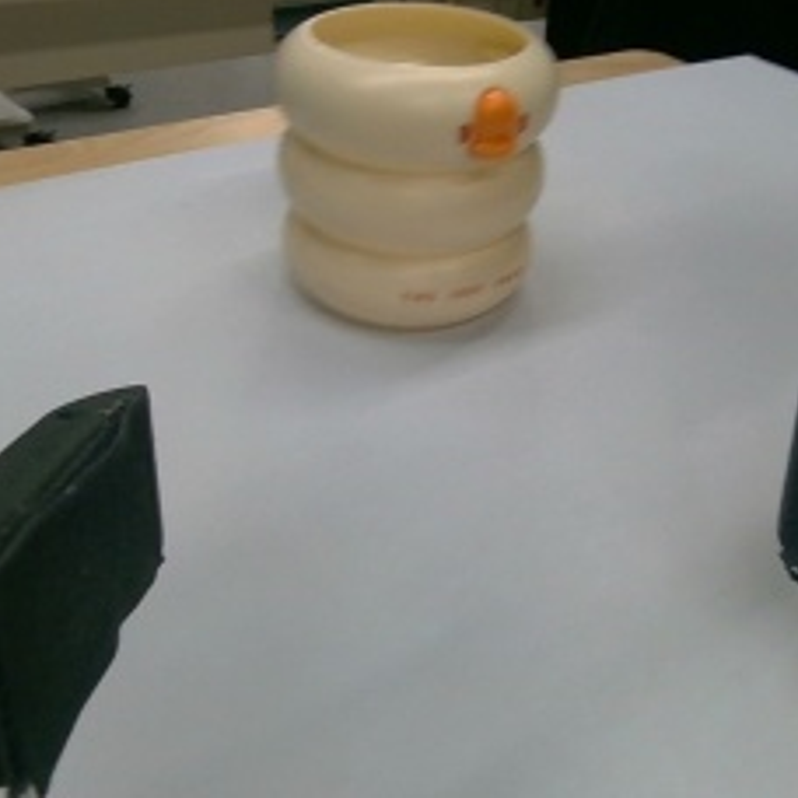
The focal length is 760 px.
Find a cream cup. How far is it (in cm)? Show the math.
Pixel: (414, 82)
Opposite edges: (278, 87), (554, 87)
Span in pixels = 554 − 278 = 276 px
Physical span ≈ 9.3 cm
Depth = focal length × physical span ÷ span in pixels = 760 × 9.3 ÷ 276 = 25.6 cm
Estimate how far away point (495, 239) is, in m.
0.279
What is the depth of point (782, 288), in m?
0.330
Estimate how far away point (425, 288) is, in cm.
27.5
